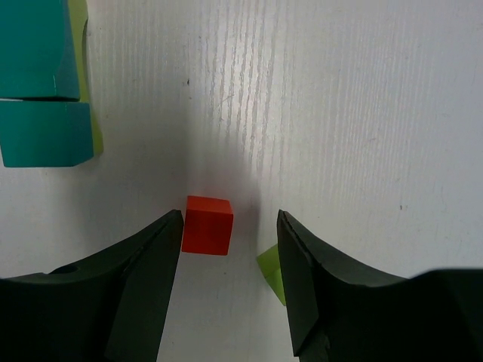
### For someone opposite the camera, to bring the teal block at pixel (42, 133) closer to the red cube at pixel (208, 220), should I say move it to your right or left?
left

### An arrow in the image starts at the red cube at pixel (208, 220) and ends at the teal block at pixel (42, 133). Ignoring vertical movement, which way does it point, left or right?
left

### Suppose the photo is turned upside down. Does the red cube at pixel (208, 220) end up nearer the bottom than the teal block at pixel (42, 133)?
no

